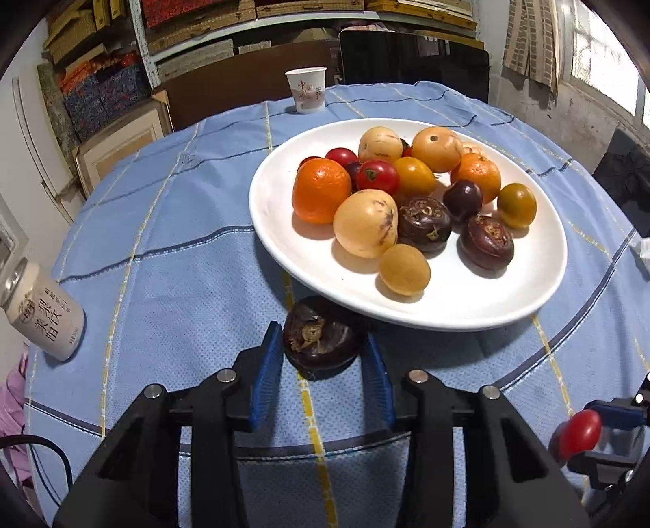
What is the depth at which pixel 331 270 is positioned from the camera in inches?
5.79

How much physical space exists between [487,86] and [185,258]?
73.78 inches

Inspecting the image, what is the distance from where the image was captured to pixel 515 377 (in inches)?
4.03

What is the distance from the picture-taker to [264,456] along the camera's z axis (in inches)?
3.80

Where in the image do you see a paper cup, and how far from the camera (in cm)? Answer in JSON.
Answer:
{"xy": [307, 89], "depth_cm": 34.7}

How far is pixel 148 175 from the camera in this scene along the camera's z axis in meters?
0.32

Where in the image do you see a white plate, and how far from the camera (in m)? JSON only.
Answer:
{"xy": [466, 300], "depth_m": 0.130}

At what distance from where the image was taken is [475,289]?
13.4cm

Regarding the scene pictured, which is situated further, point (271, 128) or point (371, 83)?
point (371, 83)

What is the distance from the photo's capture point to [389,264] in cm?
12.6

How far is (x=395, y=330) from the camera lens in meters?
0.13

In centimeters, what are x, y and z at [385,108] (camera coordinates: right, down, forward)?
(11.8, -29.0, 37.8)

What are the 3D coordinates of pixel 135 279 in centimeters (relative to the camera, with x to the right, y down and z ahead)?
(-16.5, 1.0, 17.8)

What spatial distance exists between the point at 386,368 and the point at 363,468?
0.195 ft

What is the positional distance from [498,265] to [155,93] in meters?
1.40

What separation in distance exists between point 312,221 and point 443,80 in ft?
4.87

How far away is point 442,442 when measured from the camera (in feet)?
0.16

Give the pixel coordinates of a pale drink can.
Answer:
[42,310]

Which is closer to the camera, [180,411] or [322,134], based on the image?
[180,411]

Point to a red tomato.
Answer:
[579, 432]
